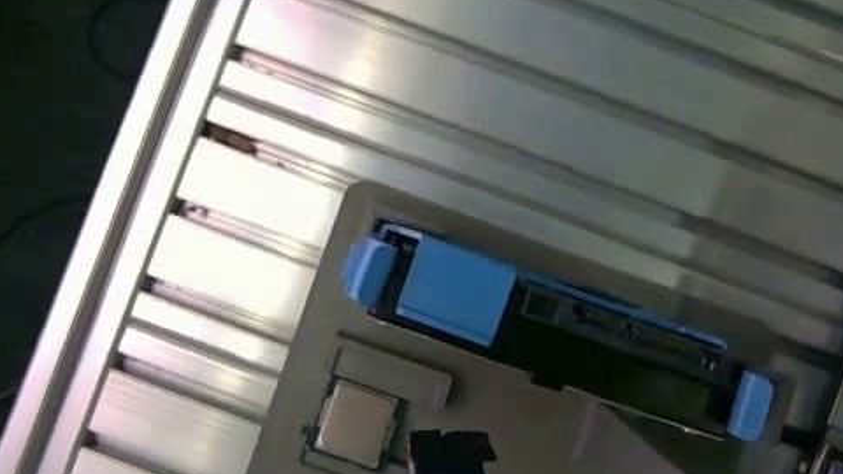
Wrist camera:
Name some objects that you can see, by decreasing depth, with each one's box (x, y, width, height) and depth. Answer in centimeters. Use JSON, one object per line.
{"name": "square metal chip", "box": [313, 381, 86, 89], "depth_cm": 31.7}
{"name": "blue and black device", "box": [342, 221, 433, 221], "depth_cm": 18.2}

